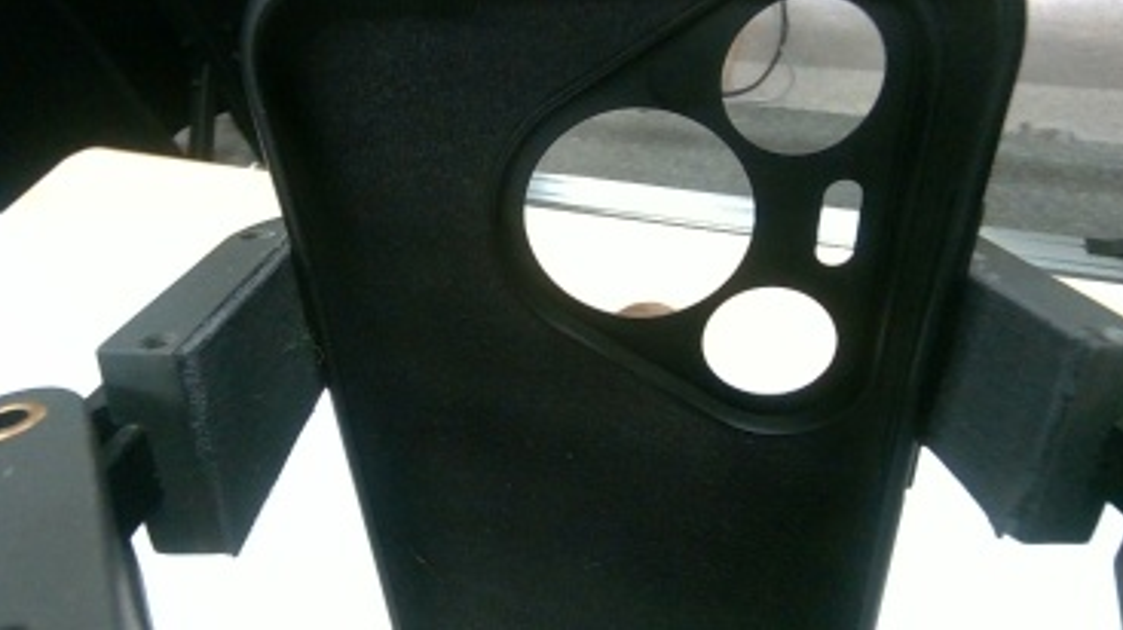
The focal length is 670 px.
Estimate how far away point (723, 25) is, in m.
0.071
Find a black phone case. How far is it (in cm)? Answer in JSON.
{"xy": [598, 493], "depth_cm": 9.6}
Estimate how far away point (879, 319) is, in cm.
8.3
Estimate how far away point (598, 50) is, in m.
0.072
